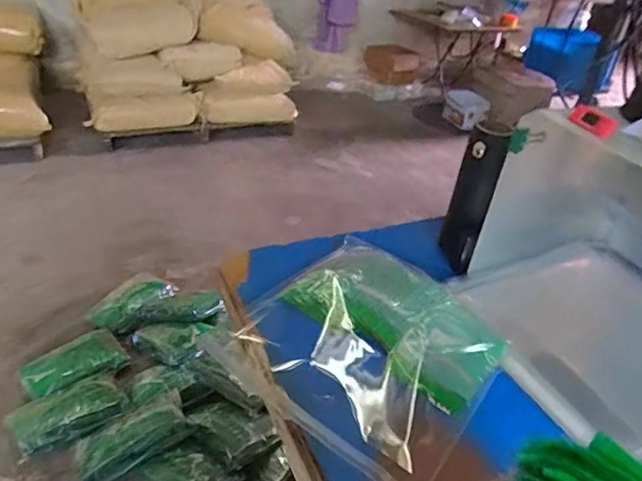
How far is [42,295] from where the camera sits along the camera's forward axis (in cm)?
184.6

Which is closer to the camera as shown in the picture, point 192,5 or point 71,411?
point 71,411

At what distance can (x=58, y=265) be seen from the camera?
1.95 metres

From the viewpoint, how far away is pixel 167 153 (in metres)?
2.62

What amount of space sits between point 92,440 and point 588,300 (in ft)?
3.91

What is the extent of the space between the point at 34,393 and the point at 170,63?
158.6 centimetres

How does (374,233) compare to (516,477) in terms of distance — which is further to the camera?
(374,233)

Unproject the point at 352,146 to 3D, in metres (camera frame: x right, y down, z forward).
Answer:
(0.170, -0.505, 2.730)

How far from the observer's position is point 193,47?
2.33 meters

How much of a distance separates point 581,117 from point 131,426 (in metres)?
1.19

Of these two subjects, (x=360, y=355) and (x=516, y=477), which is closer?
(x=516, y=477)

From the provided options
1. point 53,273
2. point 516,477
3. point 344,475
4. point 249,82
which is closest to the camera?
point 516,477

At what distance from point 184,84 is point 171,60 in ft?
0.40

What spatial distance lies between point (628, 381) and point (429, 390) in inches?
19.39

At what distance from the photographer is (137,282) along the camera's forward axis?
1.77 m

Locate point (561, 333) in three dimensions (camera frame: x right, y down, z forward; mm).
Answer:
(441, 170, 927)

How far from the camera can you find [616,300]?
0.87 metres

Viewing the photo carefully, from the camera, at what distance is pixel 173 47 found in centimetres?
232.7

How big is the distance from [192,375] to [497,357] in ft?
3.33

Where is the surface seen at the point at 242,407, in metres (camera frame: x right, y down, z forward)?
(-0.205, 0.436, 1.318)

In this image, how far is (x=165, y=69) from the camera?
2.38m

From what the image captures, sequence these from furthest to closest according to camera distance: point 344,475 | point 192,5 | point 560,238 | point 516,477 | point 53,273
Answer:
point 192,5
point 53,273
point 560,238
point 344,475
point 516,477

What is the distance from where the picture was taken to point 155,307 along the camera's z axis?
5.435 feet
